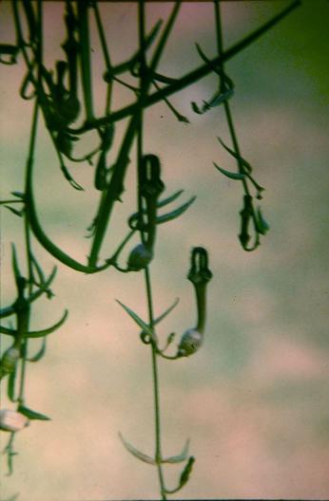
ok so the narrow leaf at pixel <175, 213> and the green stem at pixel <123, 157>, which one is further away from the camera in this shot
Reply in plain English. When the narrow leaf at pixel <175, 213> and the green stem at pixel <123, 157> are compared by camera distance, the farther is the narrow leaf.
What's the as-the-crow-flies distance from the green stem at pixel <123, 157> to the narrow leaf at pixel <175, 213>? A rough figure will do. Reply in plain English. Measured point to point, the green stem at pixel <123, 157> and the narrow leaf at pixel <175, 213> are 2 inches apart.
